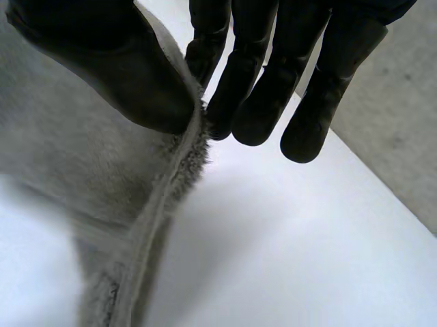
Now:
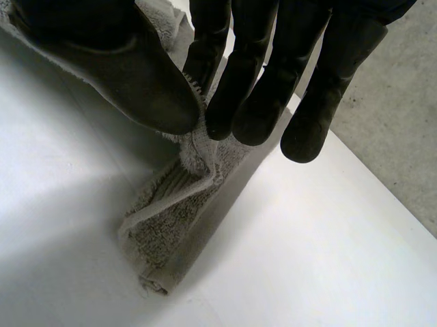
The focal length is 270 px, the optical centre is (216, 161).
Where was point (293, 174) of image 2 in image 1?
[320, 230]
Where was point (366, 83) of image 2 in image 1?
[411, 122]
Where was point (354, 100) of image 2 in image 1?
[397, 139]
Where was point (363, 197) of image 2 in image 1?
[405, 253]
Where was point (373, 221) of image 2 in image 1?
[416, 283]
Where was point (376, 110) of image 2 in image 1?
[424, 151]
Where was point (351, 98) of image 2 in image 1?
[394, 137]
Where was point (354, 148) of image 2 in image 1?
[397, 191]
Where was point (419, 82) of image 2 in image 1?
out of view
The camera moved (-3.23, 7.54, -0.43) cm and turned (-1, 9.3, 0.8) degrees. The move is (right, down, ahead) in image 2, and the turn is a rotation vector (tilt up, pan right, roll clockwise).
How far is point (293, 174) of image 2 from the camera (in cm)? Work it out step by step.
Same point in image 1: (320, 230)
Lens distortion: small
With the camera's turn undone = (320, 230) rotated by (1, -9.3, -0.8) degrees = (273, 221)
Parallax in y = 221 − 174 = 47 px
Pixels from centre = 221 − 161 = 60 px
Depth = (focal length × move down − pixels from centre × move ahead) / parallax = (270 × 7.54 − 60 × (-0.43)) / 47 = (2035.8 − (-25.8)) / 47 = 2061.6 / 47 = 43.9 cm
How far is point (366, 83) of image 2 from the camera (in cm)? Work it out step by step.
Same point in image 1: (411, 122)
Lens distortion: small
With the camera's turn undone = (411, 122) rotated by (1, -9.3, -0.8) degrees = (351, 119)
Parallax in y = 119 − 83 = 36 px
Pixels from centre = 119 − 161 = -42 px
Depth = (focal length × move down − pixels from centre × move ahead) / parallax = (270 × 7.54 − (-42) × (-0.43)) / 36 = (2035.8 − 18.06) / 36 = 2017.74 / 36 = 56.0 cm
